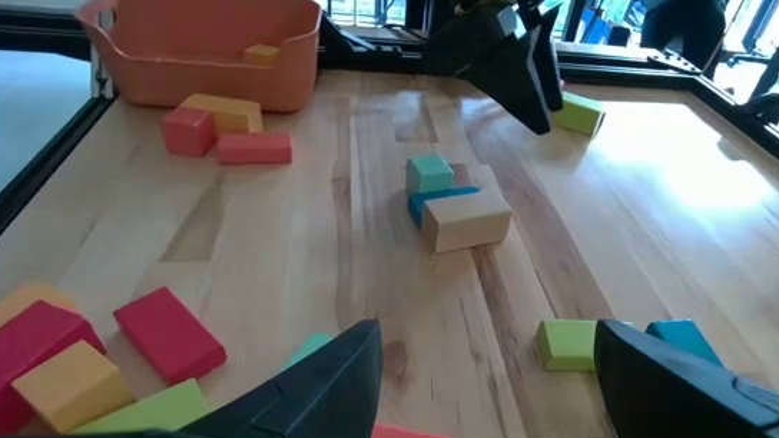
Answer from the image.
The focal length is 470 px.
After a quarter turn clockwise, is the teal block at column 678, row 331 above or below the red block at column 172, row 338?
Below

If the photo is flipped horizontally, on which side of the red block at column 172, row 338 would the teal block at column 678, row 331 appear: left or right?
Left

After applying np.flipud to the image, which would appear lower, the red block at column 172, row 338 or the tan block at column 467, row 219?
The tan block

